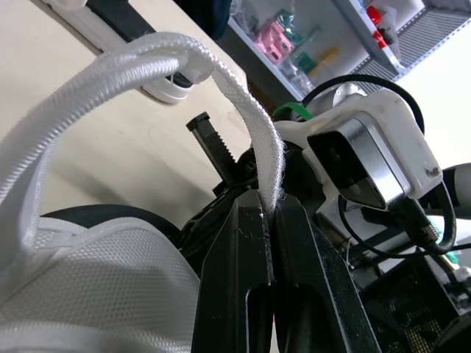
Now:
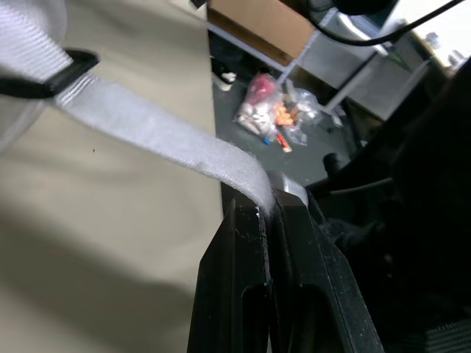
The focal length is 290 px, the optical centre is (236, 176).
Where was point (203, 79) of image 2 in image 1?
hidden
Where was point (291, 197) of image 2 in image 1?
on the gripper
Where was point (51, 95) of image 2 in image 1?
moved
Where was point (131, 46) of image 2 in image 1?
hidden
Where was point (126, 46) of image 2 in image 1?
hidden
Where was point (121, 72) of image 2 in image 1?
hidden
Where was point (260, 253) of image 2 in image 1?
on the gripper
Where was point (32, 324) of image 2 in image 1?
out of view
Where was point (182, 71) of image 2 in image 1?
hidden
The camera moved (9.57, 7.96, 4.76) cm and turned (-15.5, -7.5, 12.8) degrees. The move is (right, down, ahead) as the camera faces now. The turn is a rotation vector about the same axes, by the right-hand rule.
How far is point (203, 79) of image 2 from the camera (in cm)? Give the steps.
In image 1: hidden, so can't triangulate
Depth ≈ 22.3 cm
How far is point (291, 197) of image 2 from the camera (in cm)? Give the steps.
In image 1: it moves with the camera, so can't triangulate
Depth ≈ 8.0 cm
